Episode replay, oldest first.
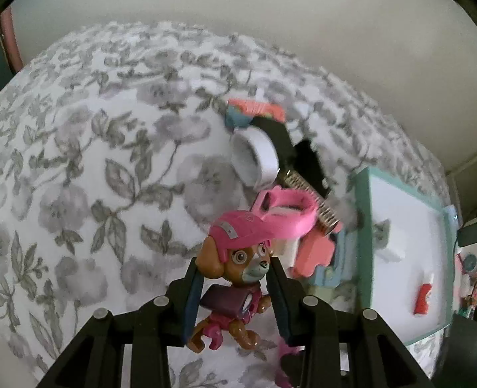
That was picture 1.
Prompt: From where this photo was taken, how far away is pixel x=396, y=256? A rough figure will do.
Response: 7 in

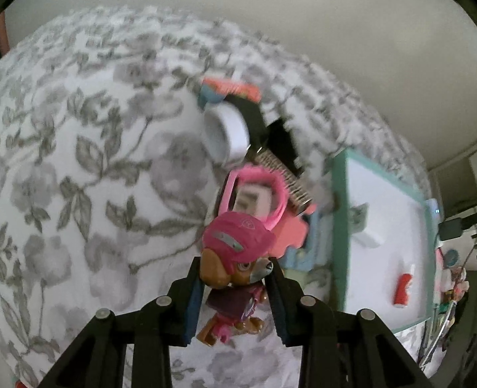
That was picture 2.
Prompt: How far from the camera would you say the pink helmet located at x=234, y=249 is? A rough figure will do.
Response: 4 in

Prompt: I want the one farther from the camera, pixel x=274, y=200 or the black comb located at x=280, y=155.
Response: the black comb located at x=280, y=155

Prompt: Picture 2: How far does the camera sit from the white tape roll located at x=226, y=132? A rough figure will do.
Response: 7 in

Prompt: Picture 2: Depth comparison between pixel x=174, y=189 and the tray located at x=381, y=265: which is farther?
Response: the tray located at x=381, y=265

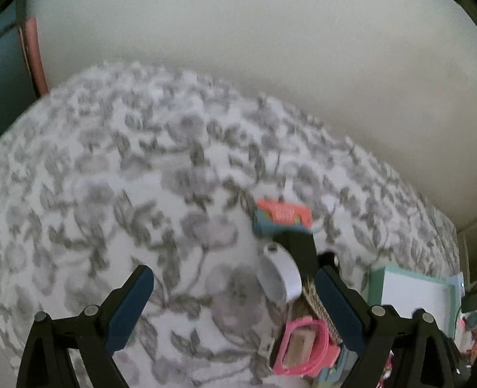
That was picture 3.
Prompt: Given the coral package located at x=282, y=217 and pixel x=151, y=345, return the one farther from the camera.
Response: the coral package located at x=282, y=217

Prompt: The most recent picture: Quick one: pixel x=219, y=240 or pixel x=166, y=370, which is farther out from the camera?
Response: pixel x=219, y=240

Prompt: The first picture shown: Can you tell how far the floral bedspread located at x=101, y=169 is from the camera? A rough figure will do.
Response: 7 in

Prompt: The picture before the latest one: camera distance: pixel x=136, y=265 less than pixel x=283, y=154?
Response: yes

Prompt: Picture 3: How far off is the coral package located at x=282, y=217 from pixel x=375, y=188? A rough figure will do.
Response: 9 in

